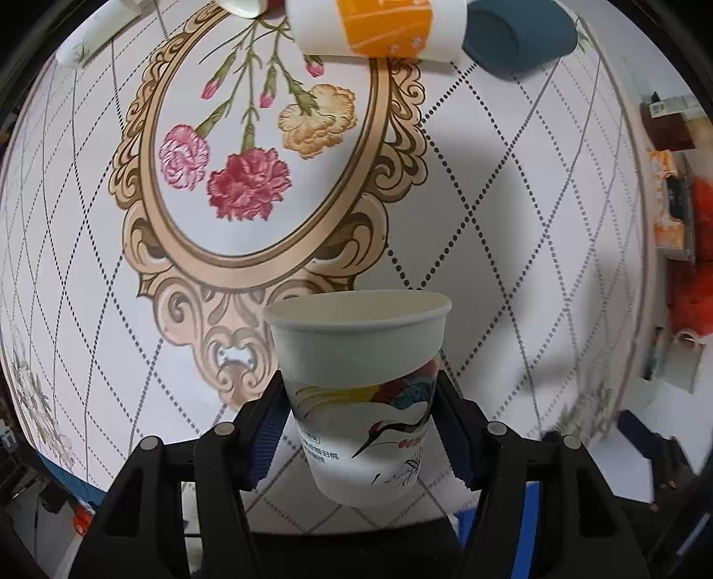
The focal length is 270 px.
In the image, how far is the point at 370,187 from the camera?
14.5 centimetres

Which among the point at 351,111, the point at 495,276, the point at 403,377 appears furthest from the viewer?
the point at 495,276

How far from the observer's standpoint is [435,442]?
0.174m

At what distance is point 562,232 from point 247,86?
0.807ft

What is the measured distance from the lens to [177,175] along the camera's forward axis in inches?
5.06

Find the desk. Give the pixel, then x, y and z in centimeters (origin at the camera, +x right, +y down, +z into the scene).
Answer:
(512, 200), at (10.3, -6.8, 15.6)

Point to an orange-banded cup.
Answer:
(379,29)

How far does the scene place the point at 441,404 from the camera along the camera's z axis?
9.3cm

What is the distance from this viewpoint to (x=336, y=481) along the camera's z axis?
9.5 centimetres

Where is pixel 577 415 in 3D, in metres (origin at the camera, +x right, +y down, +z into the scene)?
(0.223, 0.117, 0.197)

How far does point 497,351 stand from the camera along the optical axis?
170 mm

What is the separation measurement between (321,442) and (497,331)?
13.5 cm

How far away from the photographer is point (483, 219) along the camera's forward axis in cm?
15.5

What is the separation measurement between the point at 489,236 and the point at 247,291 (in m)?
0.150

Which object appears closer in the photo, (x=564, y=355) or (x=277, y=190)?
(x=277, y=190)

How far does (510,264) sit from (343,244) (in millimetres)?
110

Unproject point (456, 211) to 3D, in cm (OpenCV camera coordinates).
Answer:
(5.9, -5.4, 15.3)

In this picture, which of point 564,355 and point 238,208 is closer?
point 238,208

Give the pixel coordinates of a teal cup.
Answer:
(521, 35)

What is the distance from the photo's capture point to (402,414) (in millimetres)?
84
